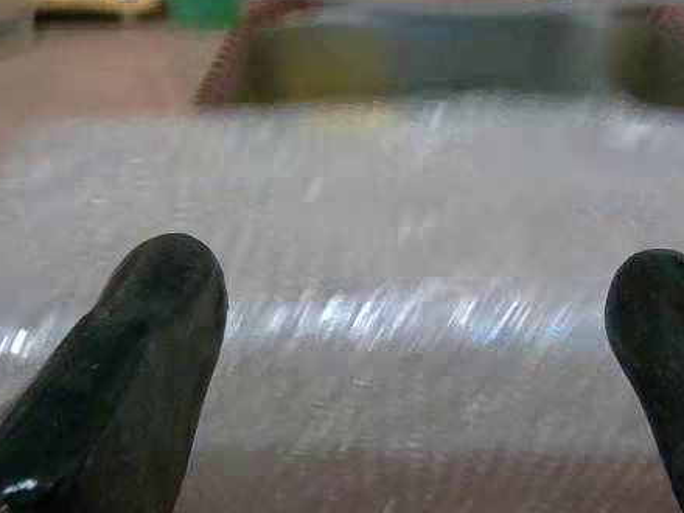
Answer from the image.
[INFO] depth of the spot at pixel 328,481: 10.7 inches
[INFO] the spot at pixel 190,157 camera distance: 12.6 inches
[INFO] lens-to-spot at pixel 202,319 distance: 3.6 inches
